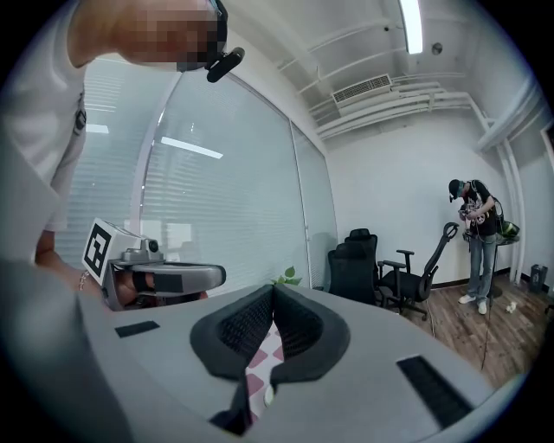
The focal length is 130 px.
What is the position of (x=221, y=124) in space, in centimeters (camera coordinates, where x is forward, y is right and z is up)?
(59.7, -31.0, 52.5)

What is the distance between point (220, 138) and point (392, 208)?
2.216 m

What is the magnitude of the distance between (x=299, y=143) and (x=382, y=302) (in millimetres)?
1650

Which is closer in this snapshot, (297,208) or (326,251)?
(297,208)

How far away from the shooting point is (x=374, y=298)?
0.916 m

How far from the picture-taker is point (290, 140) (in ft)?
3.888

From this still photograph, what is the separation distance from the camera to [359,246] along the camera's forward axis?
1.141 m

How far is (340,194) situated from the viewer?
2.033 metres

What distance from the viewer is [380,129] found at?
5.194 ft

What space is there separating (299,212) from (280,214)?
264mm

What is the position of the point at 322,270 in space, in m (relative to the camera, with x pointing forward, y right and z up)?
(1.220, 0.450, -0.513)

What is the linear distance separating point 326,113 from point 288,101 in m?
0.945

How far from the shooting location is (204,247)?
0.467m

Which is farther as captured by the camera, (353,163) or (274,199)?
(353,163)

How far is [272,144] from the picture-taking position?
0.932 meters

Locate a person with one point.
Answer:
(479, 242)

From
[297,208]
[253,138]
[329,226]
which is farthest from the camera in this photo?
[329,226]

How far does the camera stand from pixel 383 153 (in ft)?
5.222
